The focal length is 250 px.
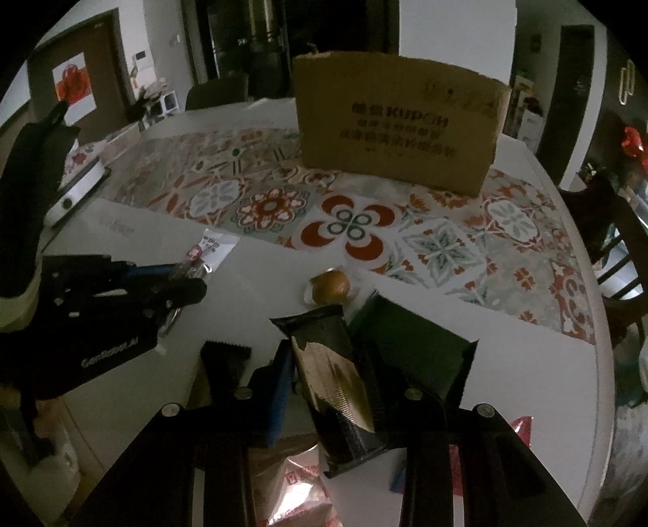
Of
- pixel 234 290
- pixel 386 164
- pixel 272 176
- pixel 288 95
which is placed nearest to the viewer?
pixel 234 290

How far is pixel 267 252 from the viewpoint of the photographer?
0.705ft

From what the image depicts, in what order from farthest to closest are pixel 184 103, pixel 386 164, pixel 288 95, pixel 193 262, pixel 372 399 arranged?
pixel 184 103
pixel 288 95
pixel 386 164
pixel 193 262
pixel 372 399

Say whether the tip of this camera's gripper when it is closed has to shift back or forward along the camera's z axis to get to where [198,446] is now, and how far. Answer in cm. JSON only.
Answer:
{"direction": "back", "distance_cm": 7.7}

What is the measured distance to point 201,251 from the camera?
6.49 inches

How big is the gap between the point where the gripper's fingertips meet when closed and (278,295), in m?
0.074

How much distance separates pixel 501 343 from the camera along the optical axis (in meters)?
0.151

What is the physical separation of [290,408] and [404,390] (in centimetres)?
8.8

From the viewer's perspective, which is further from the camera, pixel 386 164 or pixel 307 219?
pixel 386 164

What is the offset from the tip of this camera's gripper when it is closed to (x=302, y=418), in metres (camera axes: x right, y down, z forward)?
(-0.017, 0.046, 0.003)

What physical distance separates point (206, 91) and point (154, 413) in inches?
43.10

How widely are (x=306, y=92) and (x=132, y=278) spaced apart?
244mm

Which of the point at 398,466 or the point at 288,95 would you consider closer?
the point at 398,466

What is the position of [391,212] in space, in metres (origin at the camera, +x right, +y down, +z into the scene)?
(0.064, -0.068, 0.241)

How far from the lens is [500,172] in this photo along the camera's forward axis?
12.09 inches

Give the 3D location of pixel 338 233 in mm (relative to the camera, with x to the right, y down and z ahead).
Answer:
(9, -41, 225)

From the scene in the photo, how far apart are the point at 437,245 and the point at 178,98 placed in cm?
239.7

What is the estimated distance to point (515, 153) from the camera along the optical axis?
14.48 inches

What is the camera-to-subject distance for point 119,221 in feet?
0.922

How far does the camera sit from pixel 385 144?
24.4 centimetres

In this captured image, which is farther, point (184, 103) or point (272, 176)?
point (184, 103)

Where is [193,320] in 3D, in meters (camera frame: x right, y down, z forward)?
(-0.106, 0.033, 0.176)

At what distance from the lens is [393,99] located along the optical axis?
7.72 inches

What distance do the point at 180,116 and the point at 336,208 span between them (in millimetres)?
980

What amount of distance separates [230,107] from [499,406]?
953 millimetres

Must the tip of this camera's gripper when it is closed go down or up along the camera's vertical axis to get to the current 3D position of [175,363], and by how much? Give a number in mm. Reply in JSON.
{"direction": "down", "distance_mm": 26}

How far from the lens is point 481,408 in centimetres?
6.1
